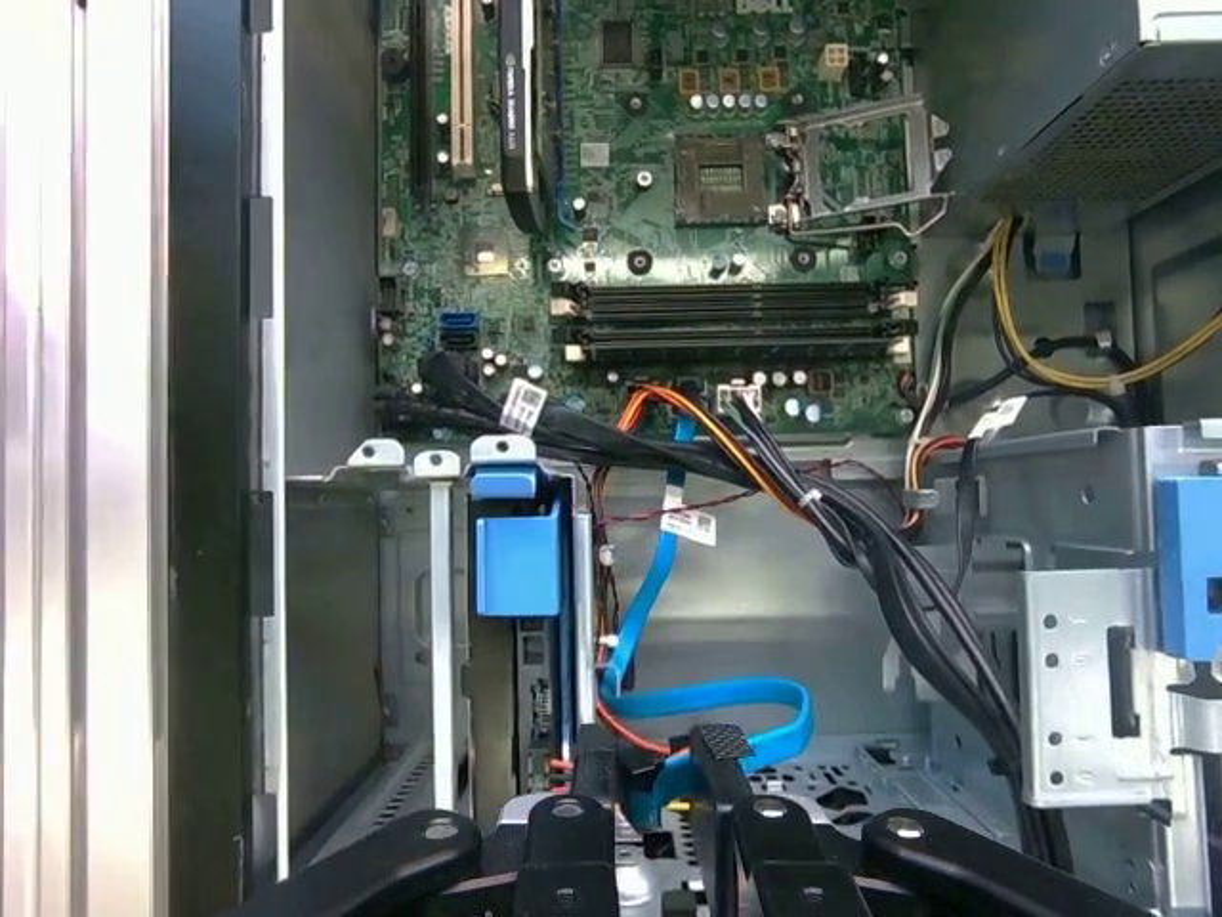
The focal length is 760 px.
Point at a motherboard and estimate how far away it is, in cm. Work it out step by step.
Pixel: (600, 228)
Opposite edges: (380, 219), (902, 219)
Size in the image = 902 - 380 = 522 px
Physical size ≈ 23.5 cm
Depth = focal length × physical size / size in the image = 760 × 23.5 / 522 = 34.2 cm
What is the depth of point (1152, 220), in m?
0.340
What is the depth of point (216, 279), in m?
0.188
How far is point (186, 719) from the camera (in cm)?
18.4
